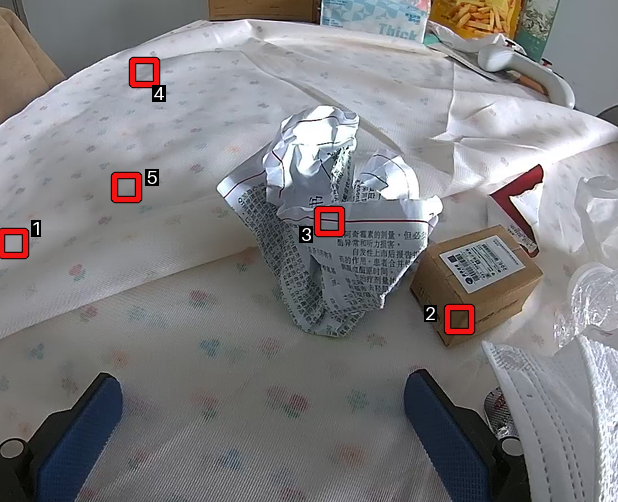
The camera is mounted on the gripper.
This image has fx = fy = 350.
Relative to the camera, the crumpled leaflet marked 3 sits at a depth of 10 centimetres.
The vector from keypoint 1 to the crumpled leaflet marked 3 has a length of 17 centimetres.
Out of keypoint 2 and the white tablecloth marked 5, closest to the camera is keypoint 2.
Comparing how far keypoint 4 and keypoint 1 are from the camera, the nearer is keypoint 1.
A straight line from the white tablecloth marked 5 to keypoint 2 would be 17 centimetres long.
